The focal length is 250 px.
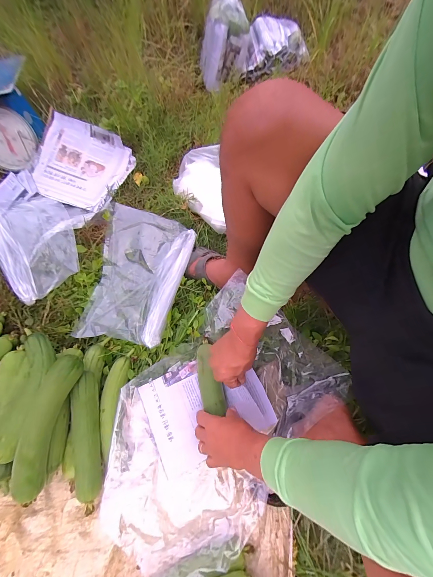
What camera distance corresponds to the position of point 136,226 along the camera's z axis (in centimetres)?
69.6

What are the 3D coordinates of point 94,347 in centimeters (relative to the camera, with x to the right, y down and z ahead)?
(-30.2, 14.8, 61.1)

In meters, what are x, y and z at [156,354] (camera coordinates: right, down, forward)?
(-0.153, 0.166, 0.621)

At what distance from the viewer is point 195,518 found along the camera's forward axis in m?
0.484

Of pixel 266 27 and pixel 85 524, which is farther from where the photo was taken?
pixel 266 27

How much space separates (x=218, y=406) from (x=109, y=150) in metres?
0.913

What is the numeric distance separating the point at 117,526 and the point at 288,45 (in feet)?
5.556

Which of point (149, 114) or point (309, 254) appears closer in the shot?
point (309, 254)

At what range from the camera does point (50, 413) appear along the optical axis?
0.475 meters

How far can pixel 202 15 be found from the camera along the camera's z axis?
132.8 centimetres

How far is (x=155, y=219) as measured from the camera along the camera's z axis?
0.709 m

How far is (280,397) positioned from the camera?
0.555 metres

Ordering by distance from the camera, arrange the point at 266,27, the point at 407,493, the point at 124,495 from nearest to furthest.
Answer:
the point at 407,493
the point at 124,495
the point at 266,27

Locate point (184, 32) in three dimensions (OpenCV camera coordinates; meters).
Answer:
(-0.156, -1.257, 1.204)

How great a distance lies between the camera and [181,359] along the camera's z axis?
0.591 metres

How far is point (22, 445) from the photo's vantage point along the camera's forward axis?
44.3 cm

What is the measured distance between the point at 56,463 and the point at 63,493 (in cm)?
7.4

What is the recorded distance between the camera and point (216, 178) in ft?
2.751

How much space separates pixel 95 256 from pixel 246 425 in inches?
24.35

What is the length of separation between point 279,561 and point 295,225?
620 millimetres

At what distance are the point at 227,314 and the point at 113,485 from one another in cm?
41.9

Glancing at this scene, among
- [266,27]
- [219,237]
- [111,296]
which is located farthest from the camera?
[266,27]

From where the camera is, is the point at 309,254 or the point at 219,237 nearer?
the point at 309,254
